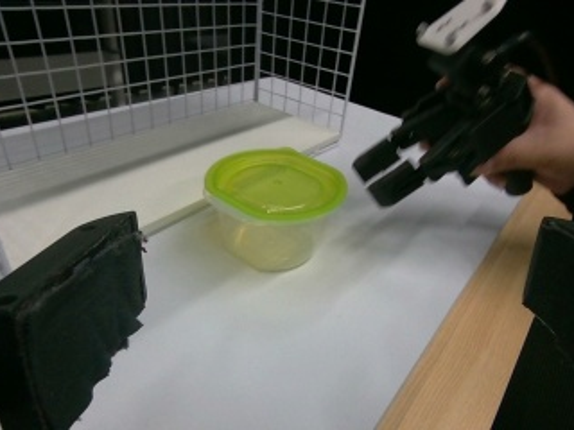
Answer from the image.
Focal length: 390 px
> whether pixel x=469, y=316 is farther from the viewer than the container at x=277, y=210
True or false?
True
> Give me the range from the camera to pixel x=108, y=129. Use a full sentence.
The estimated depth of pixel x=108, y=129 from the camera is 48 centimetres.
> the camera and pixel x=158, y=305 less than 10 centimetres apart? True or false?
False
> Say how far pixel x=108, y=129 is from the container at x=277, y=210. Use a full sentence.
The distance separating pixel x=108, y=129 and the container at x=277, y=210 is roughly 32 centimetres.
